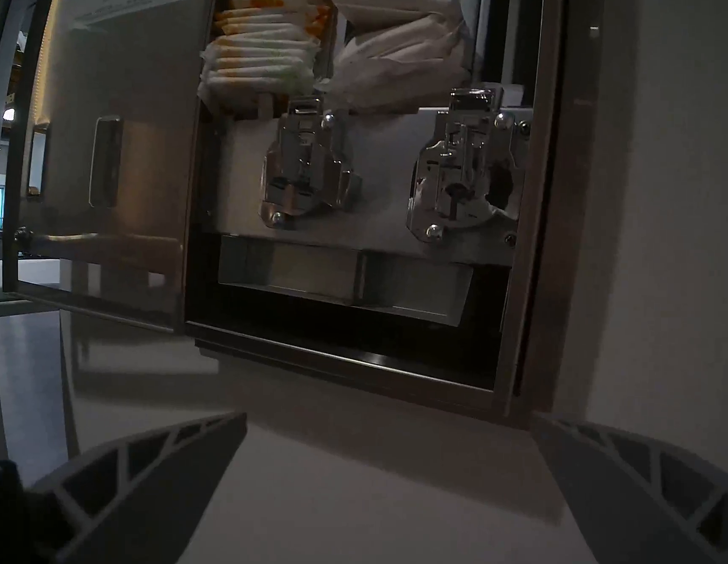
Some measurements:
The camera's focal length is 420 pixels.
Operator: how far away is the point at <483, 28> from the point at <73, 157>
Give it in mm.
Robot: 428
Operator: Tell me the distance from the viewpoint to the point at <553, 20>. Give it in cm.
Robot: 22.7
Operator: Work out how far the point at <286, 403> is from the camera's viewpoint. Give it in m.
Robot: 0.384
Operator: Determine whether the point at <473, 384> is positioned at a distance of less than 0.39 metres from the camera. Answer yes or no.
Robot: Yes.
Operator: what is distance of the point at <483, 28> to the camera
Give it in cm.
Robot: 27.1
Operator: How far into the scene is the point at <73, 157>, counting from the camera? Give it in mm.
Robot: 425
